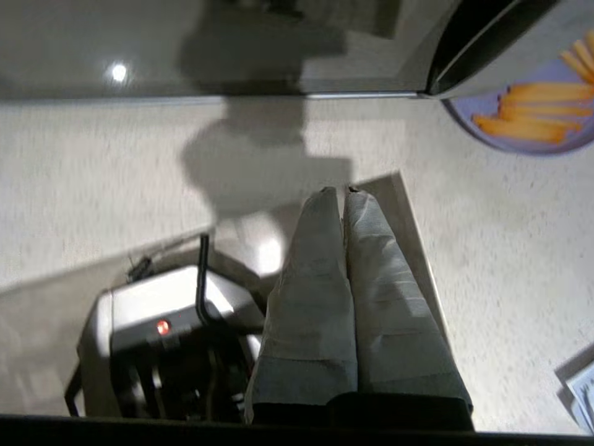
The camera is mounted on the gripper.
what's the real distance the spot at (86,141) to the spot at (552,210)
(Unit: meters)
0.463 m
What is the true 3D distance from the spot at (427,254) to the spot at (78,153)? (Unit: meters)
0.346 m
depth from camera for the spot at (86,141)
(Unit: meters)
0.366 m
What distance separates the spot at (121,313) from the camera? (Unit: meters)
0.961 m
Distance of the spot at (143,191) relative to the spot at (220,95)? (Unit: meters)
0.114 m
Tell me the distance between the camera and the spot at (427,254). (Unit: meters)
0.394 m
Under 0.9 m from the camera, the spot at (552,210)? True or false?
true
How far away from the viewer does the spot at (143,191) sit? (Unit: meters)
0.370 m
